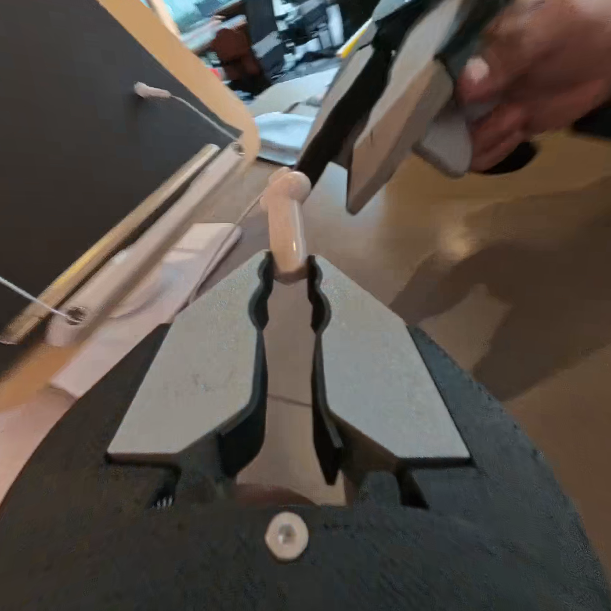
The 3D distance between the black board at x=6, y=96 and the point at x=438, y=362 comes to 307 mm.
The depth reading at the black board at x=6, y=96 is 220 mm.
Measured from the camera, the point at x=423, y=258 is 268 mm away.
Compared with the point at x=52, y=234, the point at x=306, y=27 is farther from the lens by 2914 mm.
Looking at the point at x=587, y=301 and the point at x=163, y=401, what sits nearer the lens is the point at x=163, y=401.
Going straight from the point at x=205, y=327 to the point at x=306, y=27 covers 3979 mm.
